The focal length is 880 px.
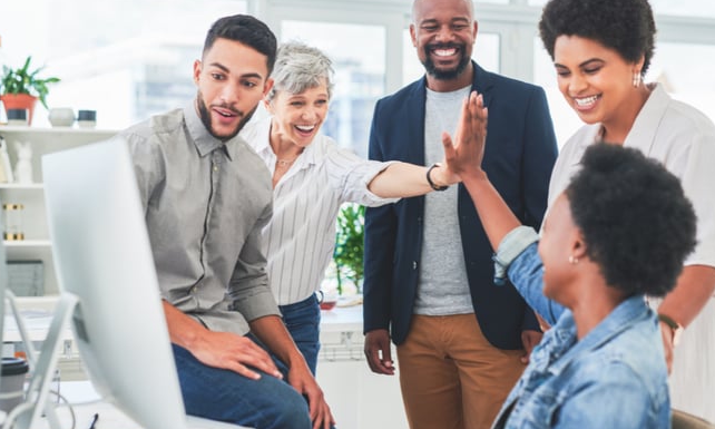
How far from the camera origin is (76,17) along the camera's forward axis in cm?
499

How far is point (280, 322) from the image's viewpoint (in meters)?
2.06

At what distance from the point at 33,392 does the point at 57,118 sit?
3536mm

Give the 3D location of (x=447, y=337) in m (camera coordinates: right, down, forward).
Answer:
(0.25, 0.34, 2.47)

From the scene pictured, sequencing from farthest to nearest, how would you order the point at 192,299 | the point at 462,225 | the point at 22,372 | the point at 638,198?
the point at 462,225
the point at 192,299
the point at 22,372
the point at 638,198

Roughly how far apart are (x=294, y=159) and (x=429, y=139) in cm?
39

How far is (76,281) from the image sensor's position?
49.0 inches

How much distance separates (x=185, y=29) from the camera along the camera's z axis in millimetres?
5130

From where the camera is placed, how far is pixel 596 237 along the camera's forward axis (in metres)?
1.23

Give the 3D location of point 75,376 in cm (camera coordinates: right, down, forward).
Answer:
(-116, 66, 360)

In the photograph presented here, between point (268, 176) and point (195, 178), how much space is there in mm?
207

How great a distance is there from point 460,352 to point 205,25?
3318 mm

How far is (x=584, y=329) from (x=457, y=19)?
139 cm

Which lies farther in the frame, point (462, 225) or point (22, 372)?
point (462, 225)

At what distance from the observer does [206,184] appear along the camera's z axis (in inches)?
73.2

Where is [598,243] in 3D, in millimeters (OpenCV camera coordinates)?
(331, 40, 1223)

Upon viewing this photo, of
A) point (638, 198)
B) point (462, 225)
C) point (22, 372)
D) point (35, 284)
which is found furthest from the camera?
point (35, 284)

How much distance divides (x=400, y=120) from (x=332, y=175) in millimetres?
268

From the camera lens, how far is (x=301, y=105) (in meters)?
2.45

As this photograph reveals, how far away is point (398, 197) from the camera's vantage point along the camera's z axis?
7.73 feet

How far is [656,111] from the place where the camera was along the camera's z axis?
1.74 meters

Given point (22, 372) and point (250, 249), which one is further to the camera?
point (250, 249)

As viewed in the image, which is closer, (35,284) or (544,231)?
(544,231)
